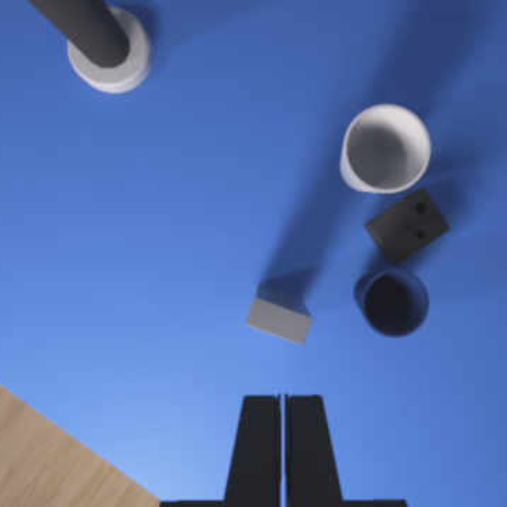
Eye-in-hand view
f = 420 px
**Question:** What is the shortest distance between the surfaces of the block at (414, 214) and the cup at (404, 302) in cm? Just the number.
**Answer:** 1.2

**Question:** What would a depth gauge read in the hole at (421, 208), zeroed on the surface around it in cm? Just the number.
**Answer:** 1.9

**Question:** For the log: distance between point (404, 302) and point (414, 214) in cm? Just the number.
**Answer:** 9.9

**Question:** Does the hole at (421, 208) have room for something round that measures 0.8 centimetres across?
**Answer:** yes

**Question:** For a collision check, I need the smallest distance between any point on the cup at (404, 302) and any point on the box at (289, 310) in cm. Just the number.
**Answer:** 5.2

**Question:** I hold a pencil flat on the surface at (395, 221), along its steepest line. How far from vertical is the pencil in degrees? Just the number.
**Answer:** 90

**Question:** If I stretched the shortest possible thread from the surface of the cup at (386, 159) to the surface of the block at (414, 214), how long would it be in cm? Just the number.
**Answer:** 2.3

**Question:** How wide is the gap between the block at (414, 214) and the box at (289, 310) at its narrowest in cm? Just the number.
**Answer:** 10.9

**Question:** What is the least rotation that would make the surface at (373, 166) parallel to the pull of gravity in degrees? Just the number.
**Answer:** 90

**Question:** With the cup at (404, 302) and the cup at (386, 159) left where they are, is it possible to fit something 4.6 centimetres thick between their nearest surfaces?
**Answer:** yes

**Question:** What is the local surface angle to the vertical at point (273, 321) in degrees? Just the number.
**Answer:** 90

